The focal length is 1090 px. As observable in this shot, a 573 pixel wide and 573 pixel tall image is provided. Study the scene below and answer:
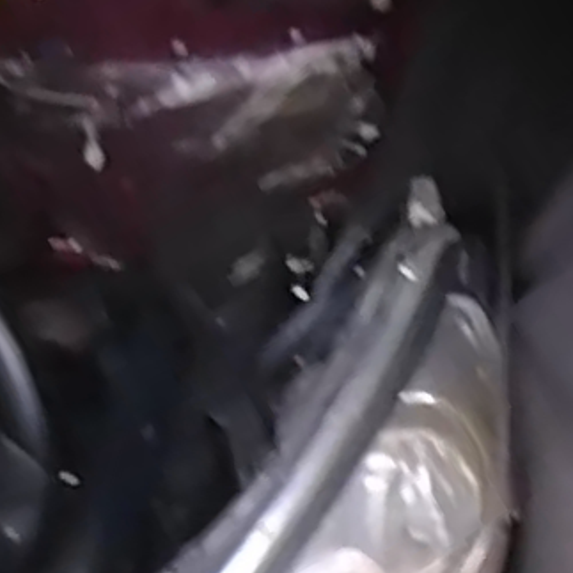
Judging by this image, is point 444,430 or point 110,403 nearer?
point 444,430

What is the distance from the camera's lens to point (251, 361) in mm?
1153

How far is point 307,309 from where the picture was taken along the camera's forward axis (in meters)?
1.154

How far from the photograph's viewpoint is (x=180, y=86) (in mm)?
1676

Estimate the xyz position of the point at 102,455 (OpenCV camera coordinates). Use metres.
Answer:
(-0.198, 0.181, 1.163)

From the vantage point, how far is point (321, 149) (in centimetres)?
174.6

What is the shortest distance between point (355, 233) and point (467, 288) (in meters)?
0.241

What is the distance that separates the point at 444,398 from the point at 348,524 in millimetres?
160

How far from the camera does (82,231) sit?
1824mm

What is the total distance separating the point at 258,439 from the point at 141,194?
2.270 ft

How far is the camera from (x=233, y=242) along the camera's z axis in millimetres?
1757

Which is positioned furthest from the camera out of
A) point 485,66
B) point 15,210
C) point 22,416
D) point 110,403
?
point 15,210

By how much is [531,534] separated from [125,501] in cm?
41.7

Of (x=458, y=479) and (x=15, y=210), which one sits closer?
(x=458, y=479)

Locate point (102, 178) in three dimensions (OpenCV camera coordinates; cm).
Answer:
(-28.1, -16.3, 169.5)

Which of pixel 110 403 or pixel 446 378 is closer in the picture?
pixel 446 378

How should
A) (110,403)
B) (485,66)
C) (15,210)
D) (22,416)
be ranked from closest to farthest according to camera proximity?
1. (22,416)
2. (110,403)
3. (485,66)
4. (15,210)

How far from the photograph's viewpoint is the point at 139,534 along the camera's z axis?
106.2 cm

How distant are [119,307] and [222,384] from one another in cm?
21.3

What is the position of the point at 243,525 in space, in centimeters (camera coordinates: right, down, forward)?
(-3.6, 20.1, 90.3)

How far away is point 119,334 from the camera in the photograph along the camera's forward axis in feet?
4.227

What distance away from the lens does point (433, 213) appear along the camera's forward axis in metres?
1.117

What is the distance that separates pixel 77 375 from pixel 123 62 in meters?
0.643
